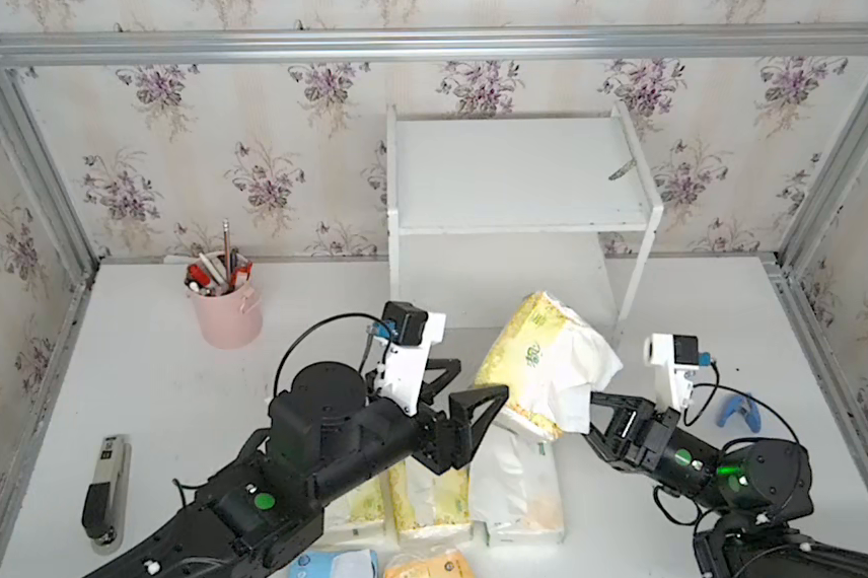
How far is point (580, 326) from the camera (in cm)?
73.3
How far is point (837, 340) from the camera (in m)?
1.174
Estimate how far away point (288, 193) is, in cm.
116.6
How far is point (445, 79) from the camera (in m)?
1.034
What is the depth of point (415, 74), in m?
1.028
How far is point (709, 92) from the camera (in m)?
1.050
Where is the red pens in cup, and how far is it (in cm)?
(213, 275), 107.0 cm
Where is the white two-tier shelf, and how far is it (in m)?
(493, 212), 0.807 m
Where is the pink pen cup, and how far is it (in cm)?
(235, 317), 105.7 cm
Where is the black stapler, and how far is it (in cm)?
(106, 512), 88.2 cm
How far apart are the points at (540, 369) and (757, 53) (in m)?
0.632
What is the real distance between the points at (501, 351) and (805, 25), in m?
0.662
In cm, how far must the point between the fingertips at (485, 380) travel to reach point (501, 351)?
3.2
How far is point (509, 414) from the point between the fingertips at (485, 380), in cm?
3.9
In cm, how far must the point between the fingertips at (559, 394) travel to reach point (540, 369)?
5.0
